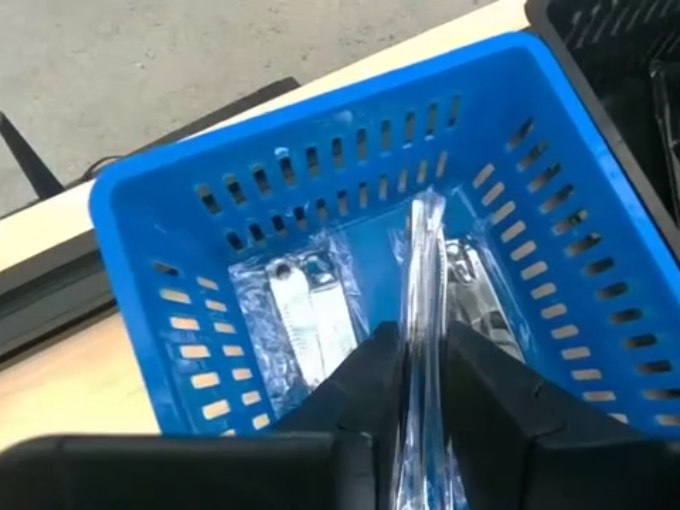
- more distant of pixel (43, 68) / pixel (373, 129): Pixel (43, 68).
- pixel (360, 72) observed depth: 17.0 cm.
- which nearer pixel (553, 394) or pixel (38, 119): Pixel (553, 394).
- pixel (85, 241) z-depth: 13.1 cm.
